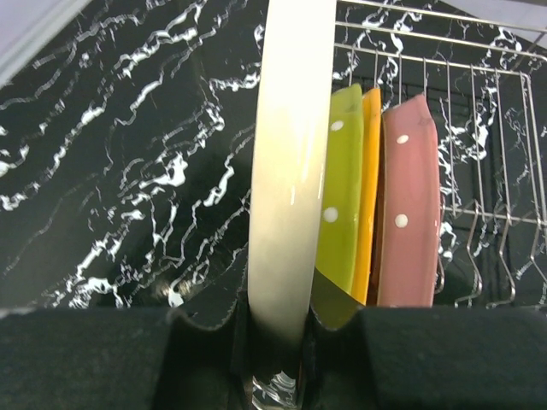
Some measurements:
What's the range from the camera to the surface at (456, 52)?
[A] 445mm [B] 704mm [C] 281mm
A
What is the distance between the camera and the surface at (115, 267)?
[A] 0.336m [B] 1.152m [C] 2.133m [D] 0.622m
A
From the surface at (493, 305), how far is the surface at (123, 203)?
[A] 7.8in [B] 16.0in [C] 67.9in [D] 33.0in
B
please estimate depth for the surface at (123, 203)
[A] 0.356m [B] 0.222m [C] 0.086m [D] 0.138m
A
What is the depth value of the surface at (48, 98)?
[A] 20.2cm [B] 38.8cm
B
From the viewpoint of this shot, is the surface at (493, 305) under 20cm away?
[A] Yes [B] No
B
